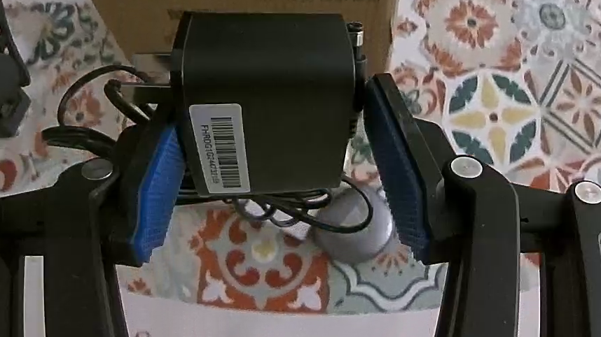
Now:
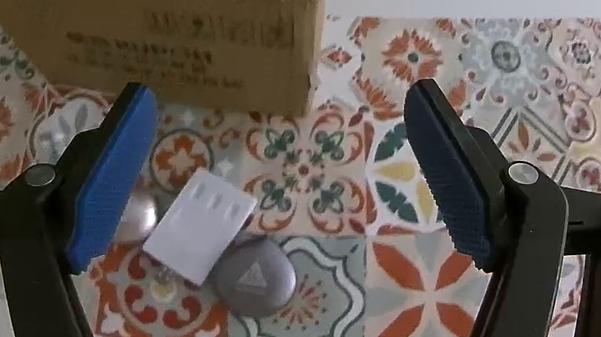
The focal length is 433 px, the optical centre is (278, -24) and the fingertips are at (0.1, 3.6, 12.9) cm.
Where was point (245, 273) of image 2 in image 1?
[343, 223]
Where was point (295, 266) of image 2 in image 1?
[387, 215]
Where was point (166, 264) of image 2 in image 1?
[266, 225]
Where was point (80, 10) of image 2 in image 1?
out of view
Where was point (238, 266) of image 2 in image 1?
[336, 217]
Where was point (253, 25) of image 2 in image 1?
out of view
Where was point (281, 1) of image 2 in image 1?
out of view
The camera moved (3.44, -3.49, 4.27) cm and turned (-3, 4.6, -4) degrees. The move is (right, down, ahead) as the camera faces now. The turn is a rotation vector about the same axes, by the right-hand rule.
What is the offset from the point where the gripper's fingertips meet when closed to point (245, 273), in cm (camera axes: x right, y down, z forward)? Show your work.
Same point in image 1: (343, 223)
Lens distortion: too large to triangulate
Depth ≈ 22.3 cm
Right of the camera ≈ -2.1 cm
Down from the camera ≈ 18.6 cm
Offset = (right, down, depth) - fingertips = (-2.1, 18.6, 22.3) - (0.1, 3.6, 12.9) = (-2.2, 15.0, 9.4) cm
If I closed now, would that point be between the fingertips? no
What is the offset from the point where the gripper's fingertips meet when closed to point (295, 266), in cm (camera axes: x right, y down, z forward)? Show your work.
Same point in image 1: (387, 215)
Lens distortion: too large to triangulate
Depth ≈ 24.8 cm
Right of the camera ≈ 1.1 cm
Down from the camera ≈ 19.9 cm
Offset = (right, down, depth) - fingertips = (1.1, 19.9, 24.8) - (0.1, 3.6, 12.9) = (1.0, 16.3, 11.9) cm
If I closed now, would that point be between the fingertips? no
